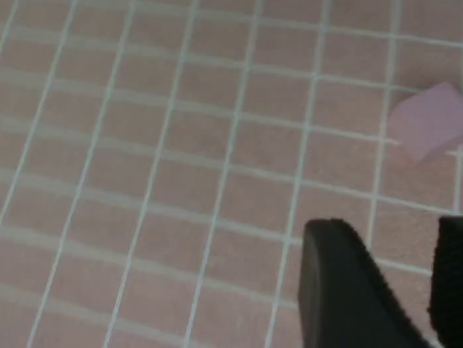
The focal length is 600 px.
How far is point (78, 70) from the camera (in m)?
0.458
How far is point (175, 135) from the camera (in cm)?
42.5
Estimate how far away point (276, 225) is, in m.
0.392
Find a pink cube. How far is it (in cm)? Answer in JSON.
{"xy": [434, 124], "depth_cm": 36.3}
